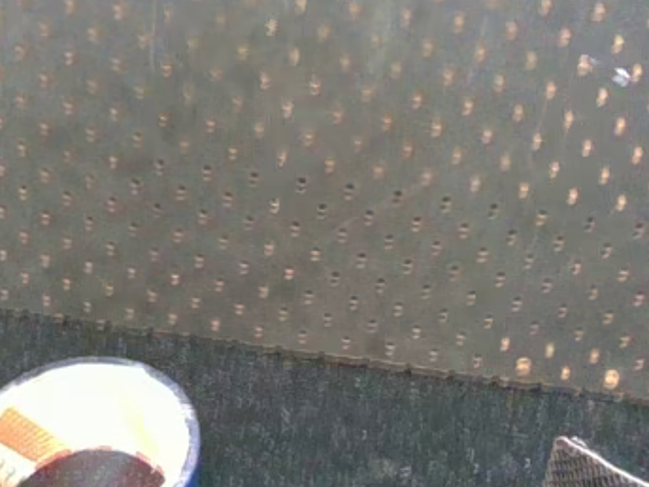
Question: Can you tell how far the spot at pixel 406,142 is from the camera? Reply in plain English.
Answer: Approximately 340 mm.

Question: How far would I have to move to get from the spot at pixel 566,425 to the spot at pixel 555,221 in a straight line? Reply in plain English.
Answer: Approximately 117 mm.

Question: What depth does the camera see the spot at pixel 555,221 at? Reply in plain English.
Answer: Roughly 355 mm.

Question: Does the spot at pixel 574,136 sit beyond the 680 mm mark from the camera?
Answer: no

